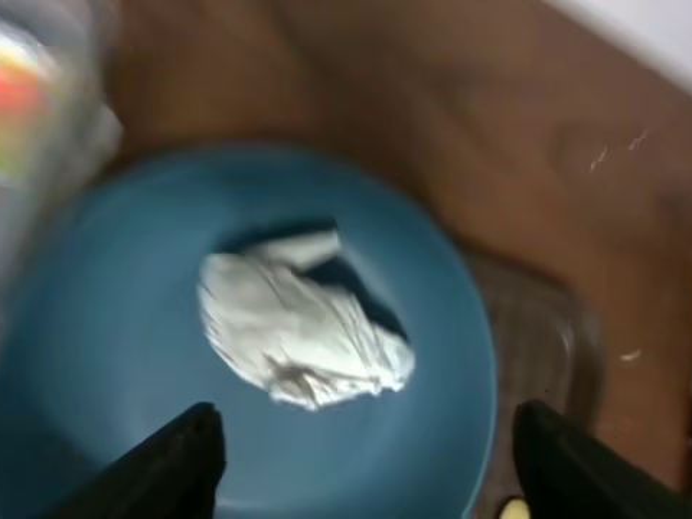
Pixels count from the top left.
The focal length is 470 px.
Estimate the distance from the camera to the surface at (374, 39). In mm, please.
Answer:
Close to 274 millimeters.
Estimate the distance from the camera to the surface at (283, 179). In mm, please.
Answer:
Close to 208 millimeters.
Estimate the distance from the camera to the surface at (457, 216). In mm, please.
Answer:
Close to 279 millimeters.
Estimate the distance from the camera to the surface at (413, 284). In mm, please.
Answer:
Close to 236 millimeters.
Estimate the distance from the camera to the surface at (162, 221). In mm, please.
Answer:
Close to 200 millimeters.
